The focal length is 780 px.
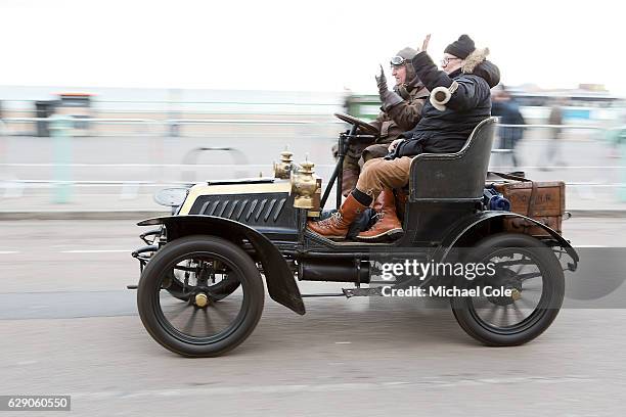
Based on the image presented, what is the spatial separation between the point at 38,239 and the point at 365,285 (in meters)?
4.58

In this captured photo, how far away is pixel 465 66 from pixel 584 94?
44.6 feet

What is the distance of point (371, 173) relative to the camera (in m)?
4.71

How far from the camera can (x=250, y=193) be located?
4.77 metres

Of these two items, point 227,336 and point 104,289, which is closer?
point 227,336

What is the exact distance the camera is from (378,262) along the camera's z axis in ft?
15.9

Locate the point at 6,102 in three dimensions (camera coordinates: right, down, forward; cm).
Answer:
(-430, -148, 1096)

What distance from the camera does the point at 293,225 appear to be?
187 inches

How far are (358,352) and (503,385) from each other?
94cm

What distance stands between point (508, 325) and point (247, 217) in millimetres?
1766

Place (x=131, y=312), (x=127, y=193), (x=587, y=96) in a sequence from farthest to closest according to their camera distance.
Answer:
(x=587, y=96)
(x=127, y=193)
(x=131, y=312)

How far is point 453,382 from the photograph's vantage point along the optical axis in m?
4.27

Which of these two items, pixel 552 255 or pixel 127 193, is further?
pixel 127 193

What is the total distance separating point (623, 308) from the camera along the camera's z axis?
19.5 feet

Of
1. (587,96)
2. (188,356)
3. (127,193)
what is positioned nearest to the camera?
(188,356)

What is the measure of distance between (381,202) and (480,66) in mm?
1031

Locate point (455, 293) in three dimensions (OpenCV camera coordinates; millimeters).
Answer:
(873, 523, 4781)

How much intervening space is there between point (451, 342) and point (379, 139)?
4.79 feet

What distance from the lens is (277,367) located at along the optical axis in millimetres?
4480

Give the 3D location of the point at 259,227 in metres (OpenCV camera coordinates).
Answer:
(-0.33, 0.11, 4.73)

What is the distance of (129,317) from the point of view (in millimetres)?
5461

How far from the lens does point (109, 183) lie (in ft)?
34.1
